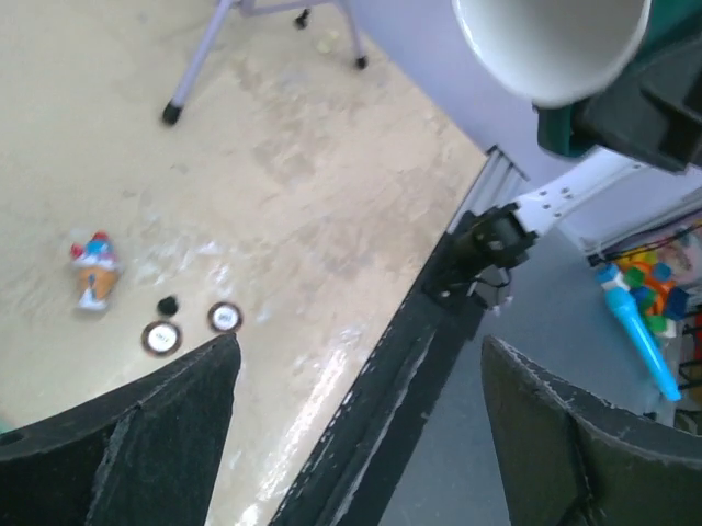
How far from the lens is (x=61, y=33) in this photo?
1.928ft

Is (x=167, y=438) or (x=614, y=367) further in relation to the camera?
(x=614, y=367)

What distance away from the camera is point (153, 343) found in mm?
502

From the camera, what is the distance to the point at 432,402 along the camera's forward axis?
632 millimetres

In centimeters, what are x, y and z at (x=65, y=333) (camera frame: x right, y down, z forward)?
(-27.4, 6.8, 47.0)

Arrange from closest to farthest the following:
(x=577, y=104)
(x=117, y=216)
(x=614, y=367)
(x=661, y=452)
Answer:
1. (x=661, y=452)
2. (x=577, y=104)
3. (x=117, y=216)
4. (x=614, y=367)

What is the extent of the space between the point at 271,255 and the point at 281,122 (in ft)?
0.712

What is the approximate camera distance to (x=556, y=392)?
9.2 centimetres

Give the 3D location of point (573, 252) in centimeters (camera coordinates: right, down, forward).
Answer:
(45.0, -2.1, 92.0)

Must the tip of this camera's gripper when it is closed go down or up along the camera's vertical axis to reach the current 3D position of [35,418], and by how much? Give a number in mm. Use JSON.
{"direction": "down", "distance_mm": 112}

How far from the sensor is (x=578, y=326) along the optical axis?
0.843 metres

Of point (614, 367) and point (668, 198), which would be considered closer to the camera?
point (668, 198)

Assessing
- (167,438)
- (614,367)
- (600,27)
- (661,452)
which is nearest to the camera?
(661,452)

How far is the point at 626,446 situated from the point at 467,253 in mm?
639

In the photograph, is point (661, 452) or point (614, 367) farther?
point (614, 367)

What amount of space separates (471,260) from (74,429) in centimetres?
64.7

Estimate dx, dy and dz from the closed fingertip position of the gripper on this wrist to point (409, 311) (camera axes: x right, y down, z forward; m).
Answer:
(0.082, 0.044, 0.524)

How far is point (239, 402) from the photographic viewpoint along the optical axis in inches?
20.54

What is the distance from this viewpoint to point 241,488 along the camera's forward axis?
49.0 cm

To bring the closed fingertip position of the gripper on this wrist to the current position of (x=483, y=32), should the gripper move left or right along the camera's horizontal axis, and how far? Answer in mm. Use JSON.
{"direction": "right", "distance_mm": 45}

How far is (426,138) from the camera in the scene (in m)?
0.846

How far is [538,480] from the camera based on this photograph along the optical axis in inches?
3.63

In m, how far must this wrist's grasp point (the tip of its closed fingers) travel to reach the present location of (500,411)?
0.048

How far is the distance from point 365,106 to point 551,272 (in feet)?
1.491

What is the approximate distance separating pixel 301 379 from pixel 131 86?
1.377 ft

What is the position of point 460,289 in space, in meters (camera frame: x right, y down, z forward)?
(0.170, 0.041, 0.718)

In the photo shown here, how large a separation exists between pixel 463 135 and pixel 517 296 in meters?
0.333
